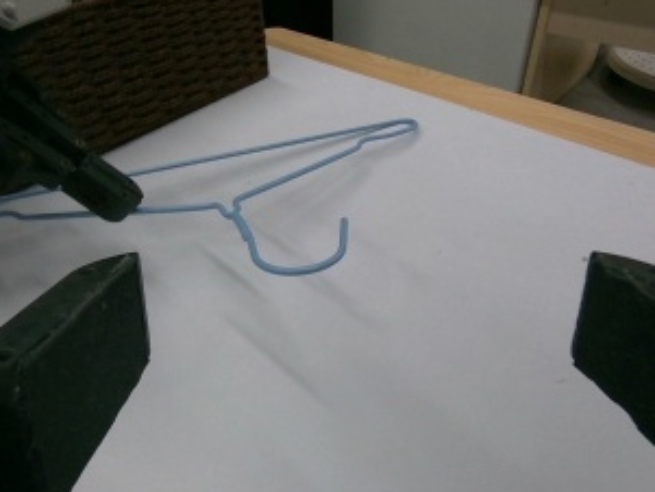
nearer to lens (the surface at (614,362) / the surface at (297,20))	the surface at (614,362)
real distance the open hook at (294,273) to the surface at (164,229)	11.1cm
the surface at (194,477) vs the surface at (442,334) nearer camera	the surface at (194,477)
